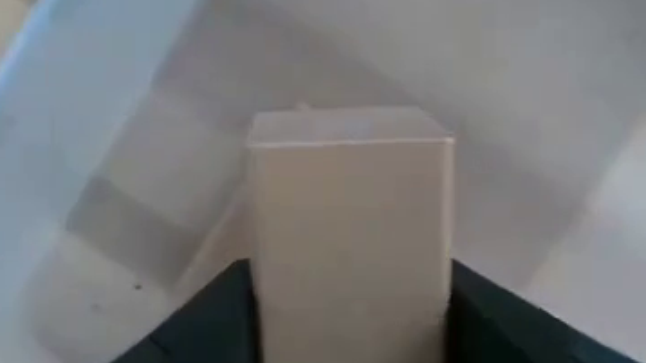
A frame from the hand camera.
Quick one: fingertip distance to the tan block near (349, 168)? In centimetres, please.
about 3.4 cm
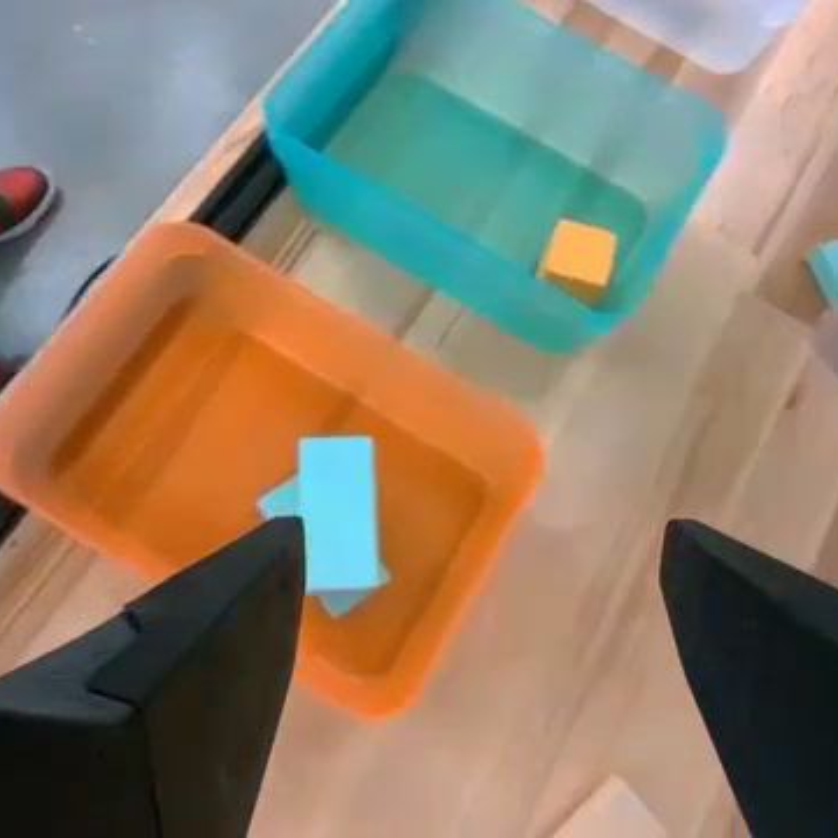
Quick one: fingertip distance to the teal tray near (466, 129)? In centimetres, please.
about 35.0 cm
